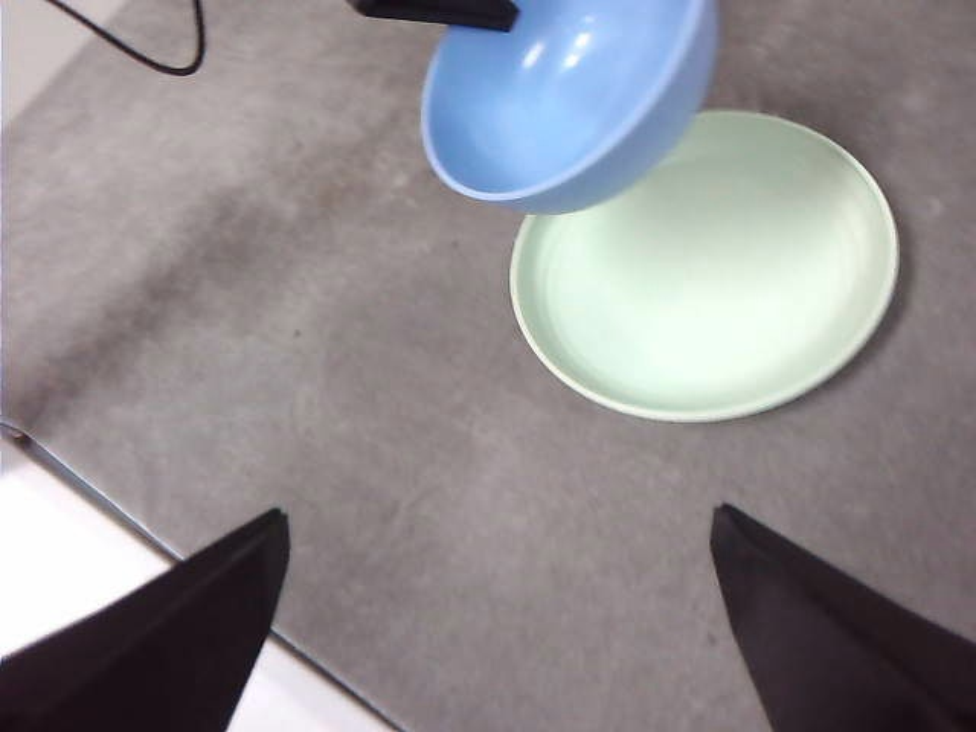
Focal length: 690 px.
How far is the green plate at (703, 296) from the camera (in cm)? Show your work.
True size ≈ 19.2 cm
Opposite edges: (553, 372), (873, 180)
Apparent size = √((873 − 553)² + (372 − 180)²) = 373 px
Depth = focal length × true size / apparent size = 690 × 19.2 / 373 = 35.5 cm
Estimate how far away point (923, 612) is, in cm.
29.1
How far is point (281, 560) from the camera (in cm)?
12.0
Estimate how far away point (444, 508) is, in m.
0.377
